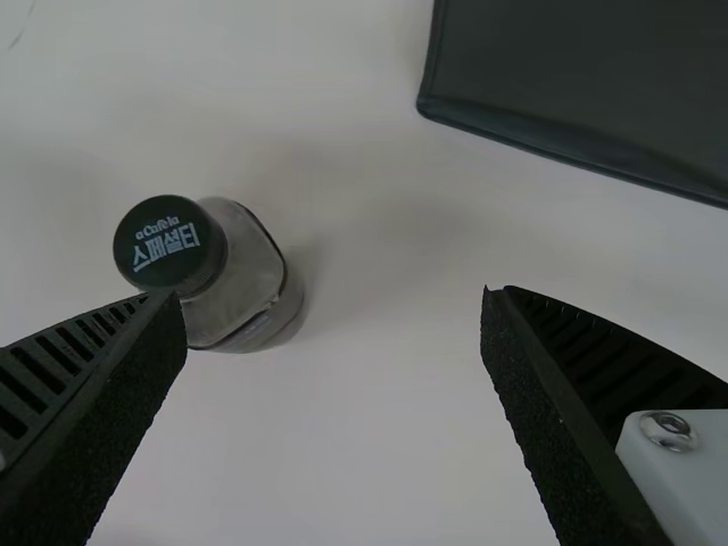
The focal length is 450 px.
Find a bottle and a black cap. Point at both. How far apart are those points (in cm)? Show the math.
Bottle: pixel (206, 249), depth ≈ 17.0 cm
Black cap: pixel (171, 245), depth ≈ 16.8 cm
Offset across the image ≈ 1.3 cm
Depth offset = 17.0 - 16.8 = 0.2 cm
Straight-line distance = √(offset across the image² + depth offset²) = √(1.3² + 0.2²) = 1.3 cm
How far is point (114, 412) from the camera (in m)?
0.081
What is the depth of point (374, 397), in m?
0.310
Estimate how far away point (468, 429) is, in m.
0.303
